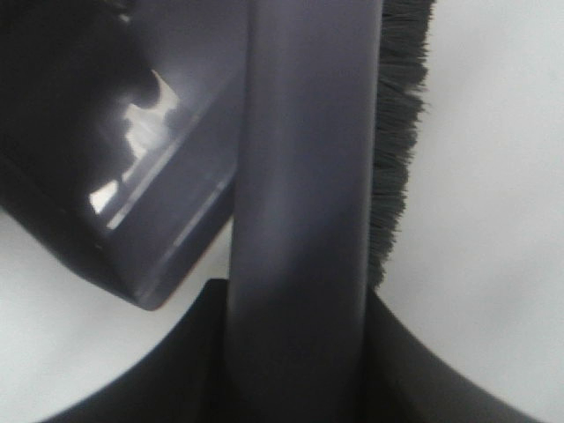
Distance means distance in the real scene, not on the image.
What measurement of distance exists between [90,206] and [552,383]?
8.59 inches

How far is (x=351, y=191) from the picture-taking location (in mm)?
91

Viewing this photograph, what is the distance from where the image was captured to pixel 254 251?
89 mm

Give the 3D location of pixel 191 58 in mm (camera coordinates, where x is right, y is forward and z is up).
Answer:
(-34, 168, 52)

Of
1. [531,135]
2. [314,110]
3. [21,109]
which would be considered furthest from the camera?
[531,135]

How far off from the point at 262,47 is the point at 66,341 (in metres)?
0.148

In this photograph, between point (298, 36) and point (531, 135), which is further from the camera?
point (531, 135)

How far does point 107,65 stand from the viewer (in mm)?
166

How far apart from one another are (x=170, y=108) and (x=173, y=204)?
1.45 inches

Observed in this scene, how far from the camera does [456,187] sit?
7.31 inches

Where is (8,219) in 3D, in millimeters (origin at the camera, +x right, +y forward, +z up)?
(-103, 168, -9)

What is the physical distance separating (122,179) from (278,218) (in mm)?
104

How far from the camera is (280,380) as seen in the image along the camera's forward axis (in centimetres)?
8.6

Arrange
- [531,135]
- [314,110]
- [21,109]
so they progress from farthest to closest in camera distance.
1. [531,135]
2. [21,109]
3. [314,110]

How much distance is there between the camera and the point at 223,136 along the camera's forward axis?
0.567 feet

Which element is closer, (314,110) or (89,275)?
(314,110)

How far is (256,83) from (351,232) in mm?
37

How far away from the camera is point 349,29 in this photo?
0.092 metres

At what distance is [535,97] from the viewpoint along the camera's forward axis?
185 millimetres

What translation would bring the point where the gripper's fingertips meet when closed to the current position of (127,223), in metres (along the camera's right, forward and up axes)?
(-0.061, 0.053, 0.021)

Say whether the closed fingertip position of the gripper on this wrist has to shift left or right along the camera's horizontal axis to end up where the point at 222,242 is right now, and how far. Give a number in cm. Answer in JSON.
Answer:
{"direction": "left", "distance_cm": 2.4}

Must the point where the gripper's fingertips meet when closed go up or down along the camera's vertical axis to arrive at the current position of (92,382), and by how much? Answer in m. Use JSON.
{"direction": "down", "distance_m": 0.044}

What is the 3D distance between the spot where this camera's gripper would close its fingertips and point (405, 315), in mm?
90

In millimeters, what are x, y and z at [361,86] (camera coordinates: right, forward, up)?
(17, 93, 23)

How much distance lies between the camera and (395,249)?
0.186 m

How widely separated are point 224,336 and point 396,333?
35 millimetres

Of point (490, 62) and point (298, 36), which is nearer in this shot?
point (298, 36)
